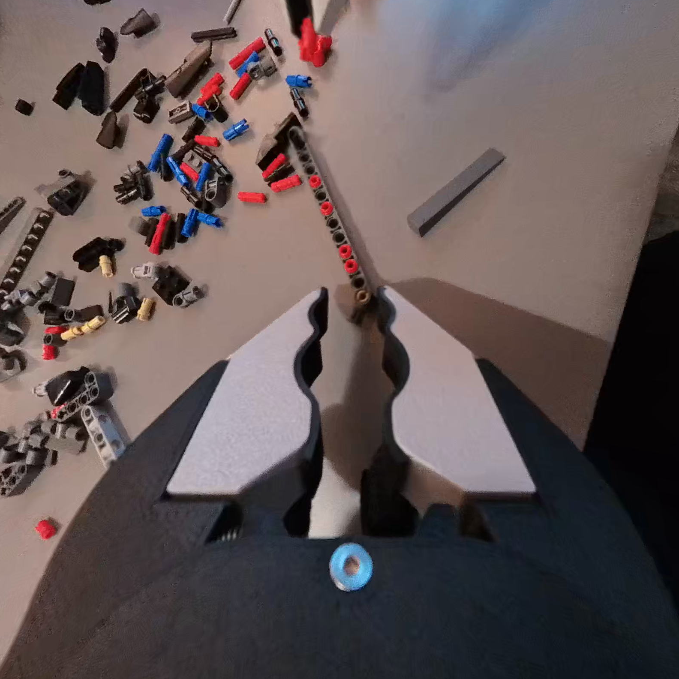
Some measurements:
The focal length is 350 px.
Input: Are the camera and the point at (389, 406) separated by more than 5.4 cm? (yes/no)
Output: Yes.
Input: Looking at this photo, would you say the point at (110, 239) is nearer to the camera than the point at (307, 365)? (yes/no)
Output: No.
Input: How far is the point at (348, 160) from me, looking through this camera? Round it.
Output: About 17 cm.
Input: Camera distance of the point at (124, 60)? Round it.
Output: About 24 cm.
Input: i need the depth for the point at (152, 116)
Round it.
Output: About 22 cm.
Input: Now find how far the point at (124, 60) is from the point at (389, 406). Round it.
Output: About 30 cm.
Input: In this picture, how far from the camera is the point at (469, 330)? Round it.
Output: About 14 cm.
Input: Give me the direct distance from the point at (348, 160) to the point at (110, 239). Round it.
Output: About 15 cm.
